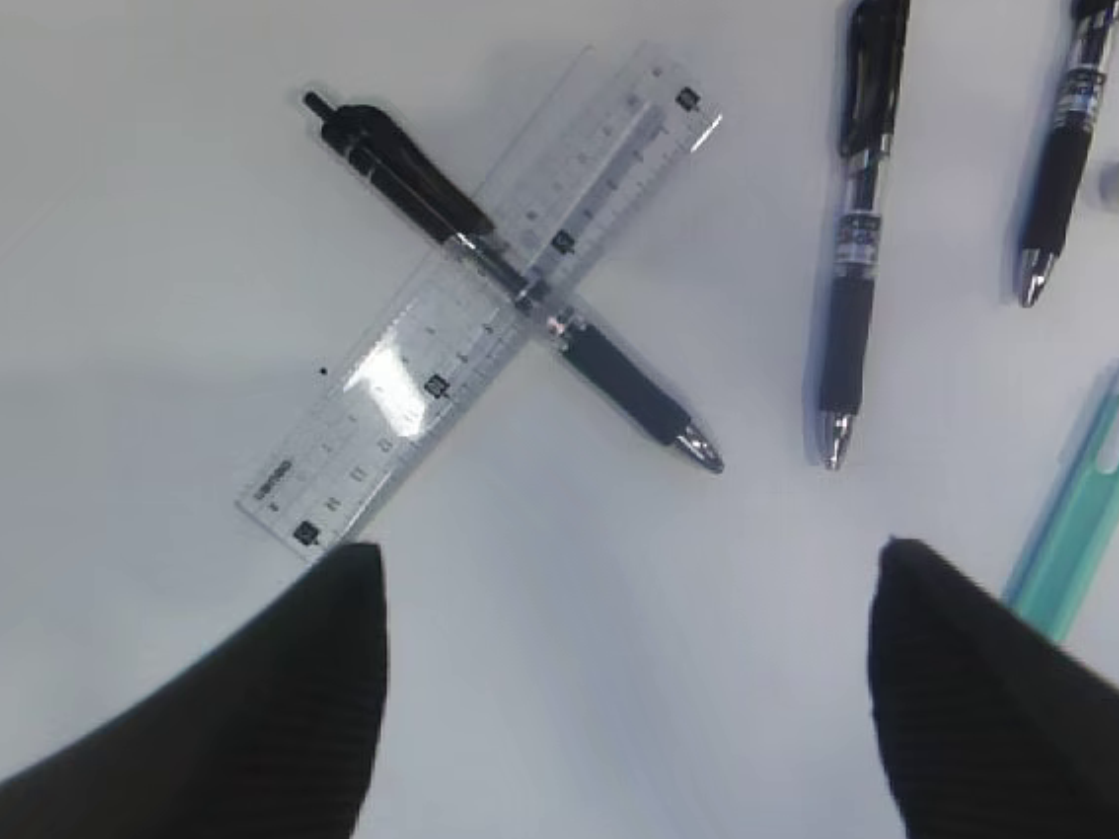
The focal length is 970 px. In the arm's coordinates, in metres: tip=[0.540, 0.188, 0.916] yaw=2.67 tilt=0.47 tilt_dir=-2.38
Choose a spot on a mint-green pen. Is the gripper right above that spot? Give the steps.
Mint-green pen: pixel (1052, 579)
Going straight down, the gripper lands at: (534, 508)
Error right in the image ≈ 0.146 m
Error up in the image ≈ -0.019 m
Image right, in the arm's axes = (cos(yaw), sin(yaw)) = (cos(2.67), sin(2.67)) = (-0.891, 0.454)
Image up, in the arm's axes = (-sin(yaw), cos(yaw)) = (-0.454, -0.891)
Move = error right × image right + error up × image up = 0.146 × (-0.891, 0.454) + (-0.019) × (-0.454, -0.891) = (-0.121, 0.083) m
Goal = tip + move = (0.540, 0.188) + (-0.121, 0.083) = (0.419, 0.271) m
Distance to move = √((-0.121)² + 0.083²) = 0.147 m
Lined up (within 0.02 m)? 0.147 ≥ 0.02, so no
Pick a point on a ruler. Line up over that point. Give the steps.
Ruler: pixel (447, 336)
Going straight down, the gripper lands at: (534, 508)
Error right in the image ≈ -0.025 m
Error up in the image ≈ 0.046 m
Image right, in the arm's axes = (cos(yaw), sin(yaw)) = (cos(2.67), sin(2.67)) = (-0.891, 0.454)
Image up, in the arm's axes = (-sin(yaw), cos(yaw)) = (-0.454, -0.891)
Move = error right × image right + error up × image up = -0.025 × (-0.891, 0.454) + 0.046 × (-0.454, -0.891) = (0.001, -0.052) m
Goal = tip + move = (0.540, 0.188) + (0.001, -0.052) = (0.541, 0.136) m
Distance to move = √(0.001² + (-0.052)²) = 0.052 m
Already lined up (within 0.02 m)? 0.052 ≥ 0.02, so no
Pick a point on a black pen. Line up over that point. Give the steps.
Black pen: pixel (1039, 249)
Going straight down, the gripper lands at: (534, 508)
Error right in the image ≈ 0.143 m
Error up in the image ≈ 0.075 m
Image right, in the arm's axes = (cos(yaw), sin(yaw)) = (cos(2.67), sin(2.67)) = (-0.891, 0.454)
Image up, in the arm's axes = (-sin(yaw), cos(yaw)) = (-0.454, -0.891)
Move = error right × image right + error up × image up = 0.143 × (-0.891, 0.454) + 0.075 × (-0.454, -0.891) = (-0.161, -0.002) m
Goal = tip + move = (0.540, 0.188) + (-0.161, -0.002) = (0.379, 0.186) m
Distance to move = √((-0.161)² + (-0.002)²) = 0.161 m
Already lined up (within 0.02 m)? 0.161 ≥ 0.02, so no
